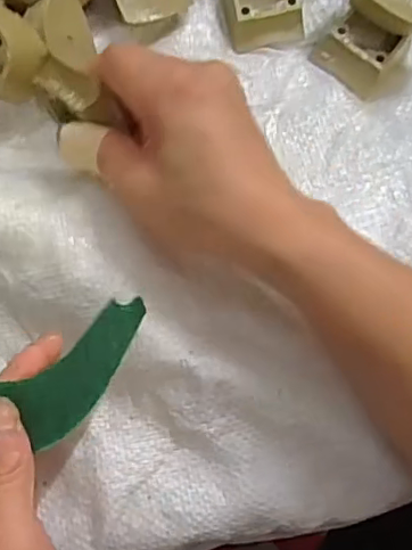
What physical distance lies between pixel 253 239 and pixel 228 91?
2.54 inches

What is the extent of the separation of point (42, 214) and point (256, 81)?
0.147 m

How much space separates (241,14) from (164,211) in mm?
153

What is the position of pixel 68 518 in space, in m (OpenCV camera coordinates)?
(-0.066, 0.116, 0.294)

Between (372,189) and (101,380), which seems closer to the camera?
(101,380)

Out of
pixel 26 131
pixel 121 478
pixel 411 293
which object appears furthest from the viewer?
pixel 26 131

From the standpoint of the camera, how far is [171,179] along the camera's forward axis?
0.264 meters

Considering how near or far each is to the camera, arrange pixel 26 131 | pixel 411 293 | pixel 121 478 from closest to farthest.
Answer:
pixel 411 293 → pixel 121 478 → pixel 26 131

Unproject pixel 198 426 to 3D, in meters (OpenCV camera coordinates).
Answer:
(-0.005, 0.072, 0.301)

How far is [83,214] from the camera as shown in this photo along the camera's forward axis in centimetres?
30.8

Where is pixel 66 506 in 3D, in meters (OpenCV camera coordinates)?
(-0.067, 0.110, 0.295)

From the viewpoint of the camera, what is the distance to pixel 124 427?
0.308 metres

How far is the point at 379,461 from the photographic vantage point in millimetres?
307

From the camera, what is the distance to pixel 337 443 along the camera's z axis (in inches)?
12.11

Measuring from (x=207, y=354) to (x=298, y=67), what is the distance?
176 mm

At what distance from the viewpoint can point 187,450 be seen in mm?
307

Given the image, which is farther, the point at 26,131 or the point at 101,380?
the point at 26,131

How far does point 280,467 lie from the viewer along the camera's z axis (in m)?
0.306

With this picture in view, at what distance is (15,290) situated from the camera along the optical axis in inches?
12.05

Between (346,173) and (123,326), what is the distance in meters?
0.151

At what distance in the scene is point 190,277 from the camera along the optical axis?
33.0 cm

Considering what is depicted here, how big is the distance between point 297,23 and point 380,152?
0.289 ft

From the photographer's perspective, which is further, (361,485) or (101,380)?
(361,485)
